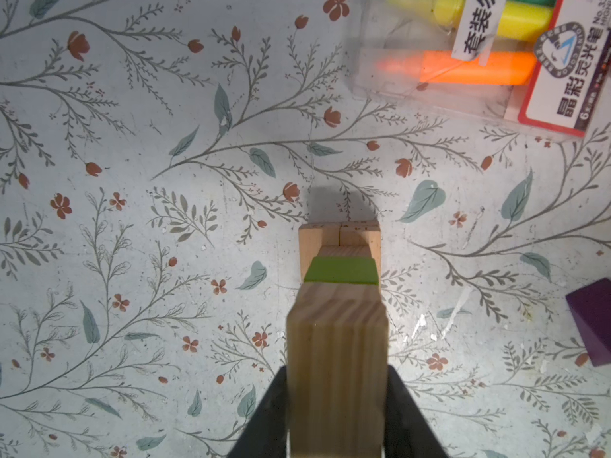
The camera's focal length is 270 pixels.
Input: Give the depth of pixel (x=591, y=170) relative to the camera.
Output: About 0.150 m.
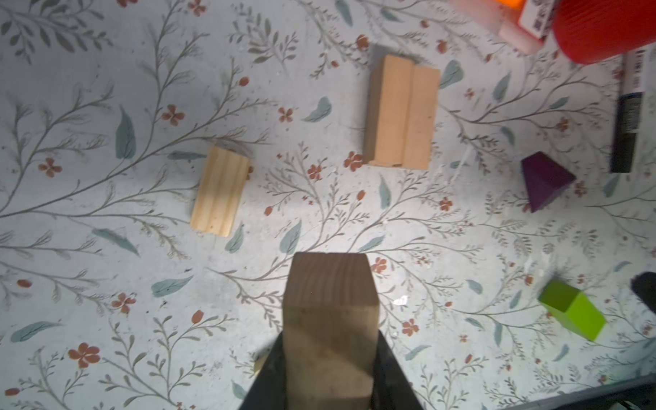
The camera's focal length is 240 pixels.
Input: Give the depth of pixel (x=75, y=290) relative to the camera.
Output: About 0.182 m.
